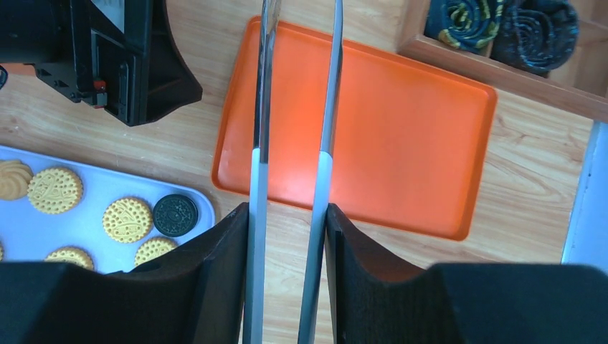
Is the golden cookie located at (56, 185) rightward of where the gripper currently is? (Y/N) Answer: N
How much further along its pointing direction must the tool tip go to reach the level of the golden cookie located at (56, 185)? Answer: 107 millimeters
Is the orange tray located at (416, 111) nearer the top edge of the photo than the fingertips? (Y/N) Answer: Y
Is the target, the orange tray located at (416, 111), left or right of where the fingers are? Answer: right
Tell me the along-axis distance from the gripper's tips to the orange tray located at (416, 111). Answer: 225 millimeters
